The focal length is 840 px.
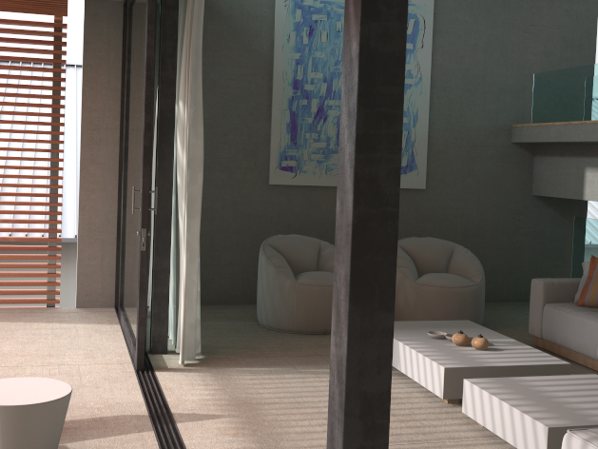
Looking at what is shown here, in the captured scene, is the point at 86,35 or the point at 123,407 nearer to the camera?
the point at 123,407

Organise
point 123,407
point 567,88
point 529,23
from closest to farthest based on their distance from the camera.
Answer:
point 123,407
point 567,88
point 529,23

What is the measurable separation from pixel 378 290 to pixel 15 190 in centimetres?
1039

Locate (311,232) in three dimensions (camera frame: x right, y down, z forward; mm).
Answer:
(128, 82, 8718)

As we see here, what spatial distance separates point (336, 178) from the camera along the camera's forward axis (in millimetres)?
8705

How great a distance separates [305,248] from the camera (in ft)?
25.6

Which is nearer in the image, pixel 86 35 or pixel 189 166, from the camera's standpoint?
pixel 189 166

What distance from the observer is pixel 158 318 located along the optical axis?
20.7 feet

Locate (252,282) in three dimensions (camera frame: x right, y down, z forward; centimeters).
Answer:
(-48, 58, 859)

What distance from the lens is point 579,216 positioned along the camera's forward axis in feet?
31.4

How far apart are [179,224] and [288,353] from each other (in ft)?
4.30

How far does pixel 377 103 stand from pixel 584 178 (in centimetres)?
696

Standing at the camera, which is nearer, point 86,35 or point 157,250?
point 157,250

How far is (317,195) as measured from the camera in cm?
870

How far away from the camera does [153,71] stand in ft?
20.3

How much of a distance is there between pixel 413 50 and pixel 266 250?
284cm

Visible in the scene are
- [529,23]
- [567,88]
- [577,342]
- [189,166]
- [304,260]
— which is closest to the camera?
[189,166]

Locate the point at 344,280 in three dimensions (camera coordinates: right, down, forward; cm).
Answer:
(11, 14, 207)

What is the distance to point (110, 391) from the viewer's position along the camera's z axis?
540cm

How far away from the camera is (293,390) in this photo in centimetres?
552

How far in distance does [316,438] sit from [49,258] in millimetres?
4354

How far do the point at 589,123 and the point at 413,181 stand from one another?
6.31 ft

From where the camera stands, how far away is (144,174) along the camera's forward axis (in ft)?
18.8
